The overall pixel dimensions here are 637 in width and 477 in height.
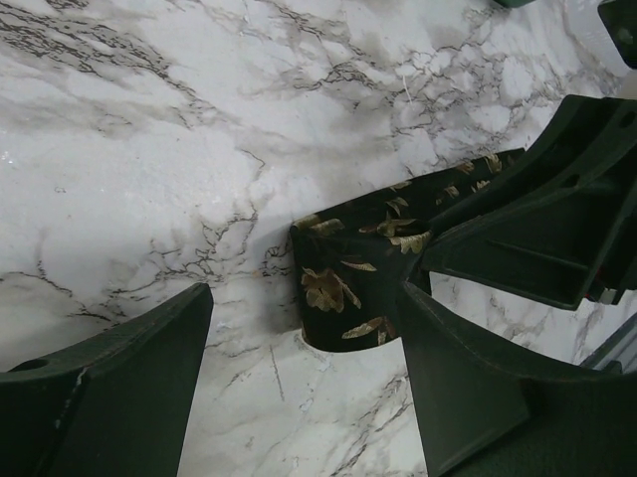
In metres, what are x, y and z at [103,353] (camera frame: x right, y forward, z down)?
(-0.047, 0.083, 0.024)

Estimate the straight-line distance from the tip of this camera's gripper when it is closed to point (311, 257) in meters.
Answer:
0.04

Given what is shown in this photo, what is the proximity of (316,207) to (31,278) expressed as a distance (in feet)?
0.46

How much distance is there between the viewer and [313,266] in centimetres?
19.0

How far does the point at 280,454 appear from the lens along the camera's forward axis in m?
0.21

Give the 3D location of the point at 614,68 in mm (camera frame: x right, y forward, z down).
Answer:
(455, 600, -273)

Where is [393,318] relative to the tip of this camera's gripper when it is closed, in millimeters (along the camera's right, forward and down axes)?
(41, 38, 17)

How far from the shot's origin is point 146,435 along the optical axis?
94mm

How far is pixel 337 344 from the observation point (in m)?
0.19

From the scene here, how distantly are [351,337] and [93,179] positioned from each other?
0.13 metres

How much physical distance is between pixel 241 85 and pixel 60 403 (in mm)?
175

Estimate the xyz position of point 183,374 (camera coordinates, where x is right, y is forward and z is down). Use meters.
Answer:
(-0.042, 0.119, 0.040)

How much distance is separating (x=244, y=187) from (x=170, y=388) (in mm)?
114

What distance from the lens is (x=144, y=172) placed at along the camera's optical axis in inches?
6.68

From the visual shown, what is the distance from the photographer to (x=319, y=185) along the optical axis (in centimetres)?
23.1

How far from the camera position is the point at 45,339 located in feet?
0.48

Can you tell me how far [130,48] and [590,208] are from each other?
0.23 meters

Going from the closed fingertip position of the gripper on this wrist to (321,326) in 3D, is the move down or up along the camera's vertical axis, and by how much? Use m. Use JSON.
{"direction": "down", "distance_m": 0.022}

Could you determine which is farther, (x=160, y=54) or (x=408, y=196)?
(x=408, y=196)

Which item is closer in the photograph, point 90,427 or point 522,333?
point 90,427

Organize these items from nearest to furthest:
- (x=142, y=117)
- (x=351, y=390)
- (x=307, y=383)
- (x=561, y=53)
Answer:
(x=142, y=117), (x=307, y=383), (x=351, y=390), (x=561, y=53)

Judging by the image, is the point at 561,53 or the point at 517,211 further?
the point at 561,53

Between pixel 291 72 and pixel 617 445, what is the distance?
8.64 inches

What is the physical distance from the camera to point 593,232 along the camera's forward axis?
0.19 m

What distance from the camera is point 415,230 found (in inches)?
8.02

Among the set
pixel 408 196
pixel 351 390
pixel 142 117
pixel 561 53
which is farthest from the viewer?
pixel 561 53

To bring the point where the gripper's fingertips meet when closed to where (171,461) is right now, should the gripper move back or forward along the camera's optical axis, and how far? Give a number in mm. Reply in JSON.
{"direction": "back", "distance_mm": 39}
